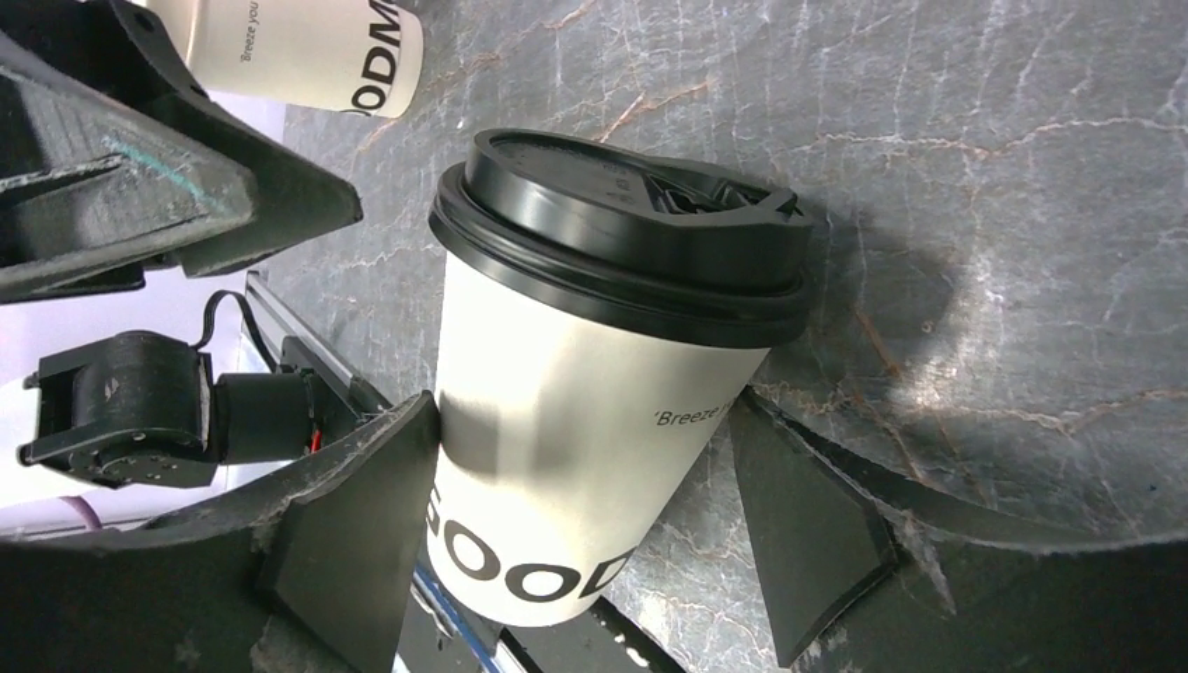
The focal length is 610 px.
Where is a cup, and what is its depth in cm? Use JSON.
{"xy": [600, 356], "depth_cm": 11.2}
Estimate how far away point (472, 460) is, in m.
0.14
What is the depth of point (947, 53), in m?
0.13
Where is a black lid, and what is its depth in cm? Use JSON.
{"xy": [653, 244], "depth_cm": 10.4}
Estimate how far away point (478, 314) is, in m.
0.12
